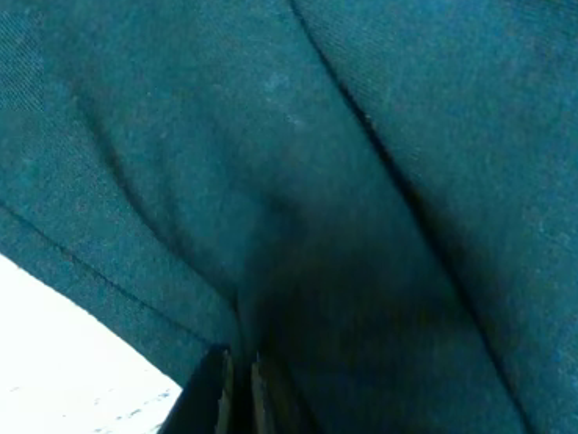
I'd like the distance from the camera to the spot at pixel (x=392, y=143). Measure in metres.
About 0.101 meters.
Please report the distance between the lens and the spot at pixel (x=461, y=379). Measure in metres.
About 0.102 meters.
What is the distance between the camera and the spot at pixel (x=162, y=309)? Measure in metres.
About 0.099 meters.
Calculate the distance from the spot at pixel (x=461, y=379) to the spot at pixel (x=71, y=116). Measure in metres.
About 0.093 meters.
So how far away from us is the spot at pixel (x=71, y=116) in this picture? Measure in metres.
About 0.099 meters.
please estimate depth for the spot at pixel (x=520, y=321)
Measure in metres.
About 0.100 meters.
Estimate the distance that separates the spot at pixel (x=162, y=309) and the spot at pixel (x=564, y=209). Measure in metres.
About 0.078 meters.
How far away from the viewer does the spot at pixel (x=198, y=19) sit? Measure in metres.
About 0.101 meters.
